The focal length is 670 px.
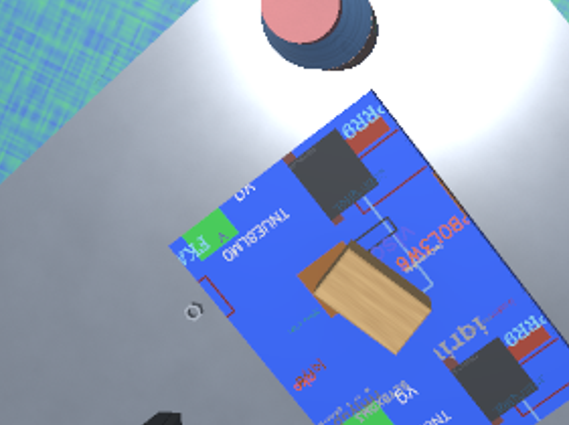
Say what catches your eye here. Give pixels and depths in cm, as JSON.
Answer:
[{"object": "bottle", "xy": [314, 15], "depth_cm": 25.0}, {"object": "block", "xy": [373, 296], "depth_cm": 36.7}, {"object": "book", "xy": [337, 369], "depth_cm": 40.4}]

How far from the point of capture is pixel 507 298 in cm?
37.7

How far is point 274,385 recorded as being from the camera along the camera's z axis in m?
0.45

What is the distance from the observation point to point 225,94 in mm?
413

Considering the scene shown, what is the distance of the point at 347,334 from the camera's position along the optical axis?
39.8 cm

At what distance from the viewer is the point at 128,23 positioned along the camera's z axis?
1.363ft

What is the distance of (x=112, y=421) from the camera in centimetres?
47.0

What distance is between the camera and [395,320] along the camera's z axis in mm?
367

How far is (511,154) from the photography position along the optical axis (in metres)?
0.39
